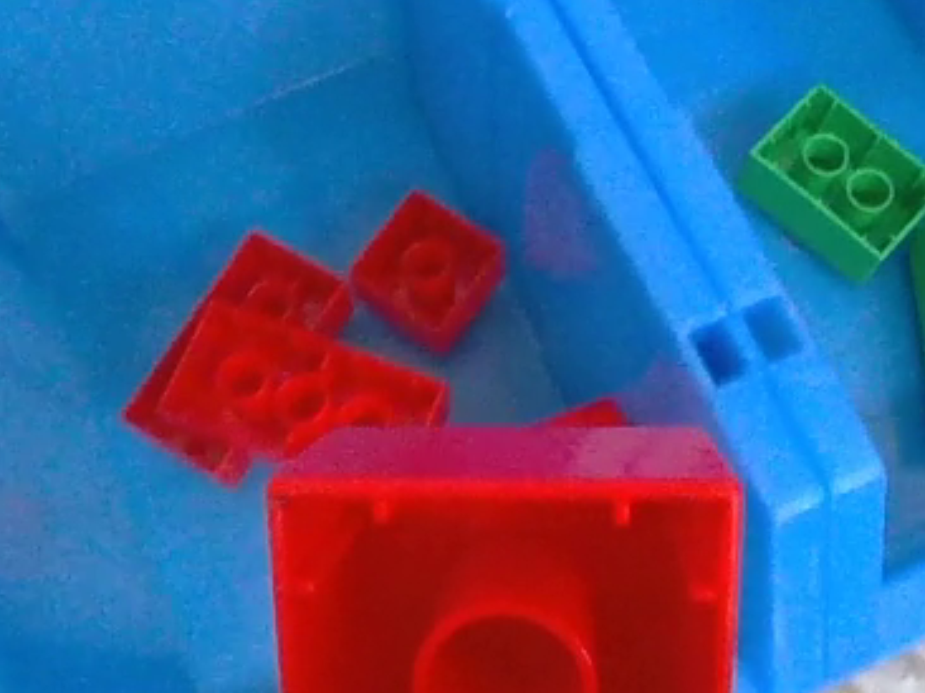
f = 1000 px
Imagine arms parked at each side of the frame. Which arm, right or left, would need to stretch more to reach the blue tray at pixel (39, 72)?
Right
With two side-by-side cameras at this spot, which would have the smaller pixel offset between views: the green brick at pixel (847, 193) or the red lego at pixel (506, 598)?
The green brick
Where should a text box go to avoid covering the green brick at pixel (847, 193), left or right?
Left
If this photo were printed on clear film and viewed from the back, would the green brick at pixel (847, 193) be on the left or right of the red lego at pixel (506, 598)?
Left
With one ping from a sonar on the camera, would it pick up the echo off the green brick at pixel (847, 193) after the one off the red lego at pixel (506, 598)?
Yes
